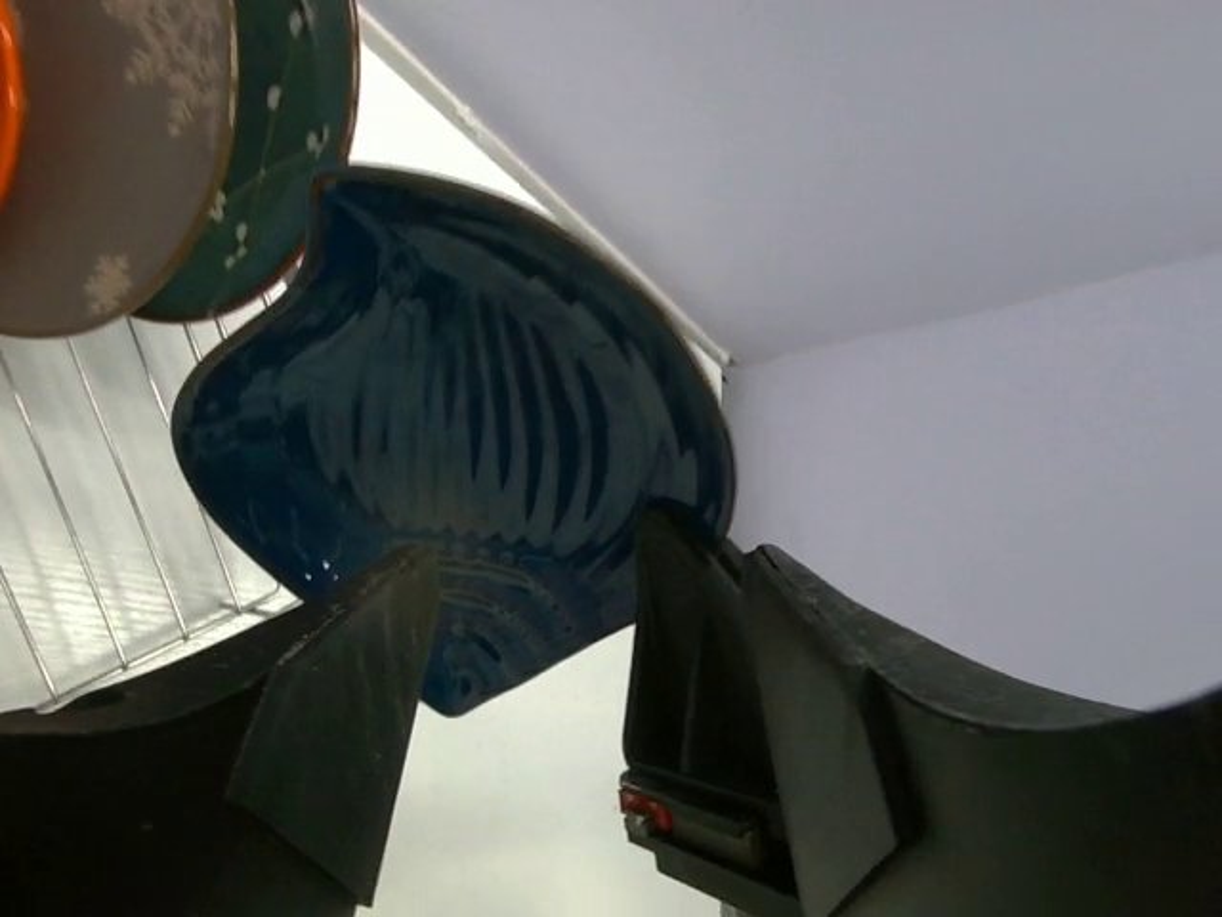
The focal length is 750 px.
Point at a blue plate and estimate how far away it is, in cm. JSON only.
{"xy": [461, 386], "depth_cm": 21.0}
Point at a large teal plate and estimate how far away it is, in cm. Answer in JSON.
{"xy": [298, 46], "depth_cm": 27.7}
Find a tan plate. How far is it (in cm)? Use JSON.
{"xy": [128, 77], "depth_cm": 25.9}
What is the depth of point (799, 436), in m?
1.006
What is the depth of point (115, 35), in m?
0.257
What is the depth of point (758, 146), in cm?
69.2
